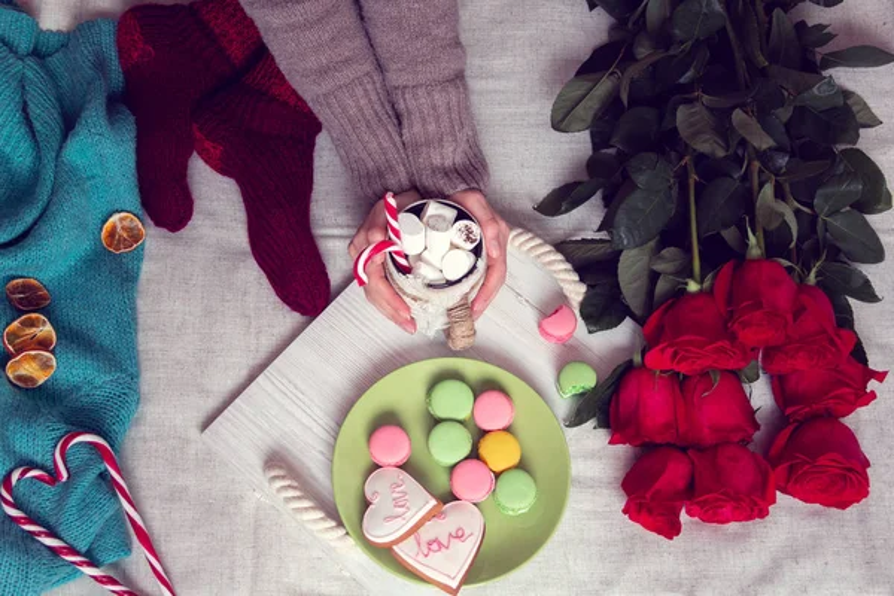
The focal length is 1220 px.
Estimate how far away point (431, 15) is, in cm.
124.3
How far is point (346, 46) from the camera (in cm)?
126.1
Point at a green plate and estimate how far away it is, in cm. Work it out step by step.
Pixel: (437, 477)
Edges: (344, 420), (565, 501)
Size in the image = sqrt((565 - 344)^2 + (501 - 420)^2) = 235 px
True size ≈ 23.8 cm
Distance = focal length * true size / size in the image = 1220 * 23.8 / 235 = 123.6 cm
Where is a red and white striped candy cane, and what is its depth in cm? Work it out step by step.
Pixel: (395, 231)
Edges: (386, 192), (404, 271)
Size in the image = sqrt((404 - 386)^2 + (271 - 192)^2) = 81 px
True size ≈ 7.5 cm
Distance = focal length * true size / size in the image = 1220 * 7.5 / 81 = 113.0 cm
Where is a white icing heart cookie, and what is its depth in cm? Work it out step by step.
Pixel: (395, 507)
Edges: (377, 546), (409, 474)
Size in the image = sqrt((409 - 377)^2 + (546 - 474)^2) = 79 px
True size ≈ 7.7 cm
Distance = focal length * true size / size in the image = 1220 * 7.7 / 79 = 118.9 cm
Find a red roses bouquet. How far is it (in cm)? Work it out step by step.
Pixel: (726, 411)
Edges: (642, 525), (824, 295)
Size in the image = sqrt((824 - 642)^2 + (525 - 295)^2) = 293 px
True size ≈ 27.7 cm
Distance = focal length * true size / size in the image = 1220 * 27.7 / 293 = 115.3 cm
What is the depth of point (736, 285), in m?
1.153
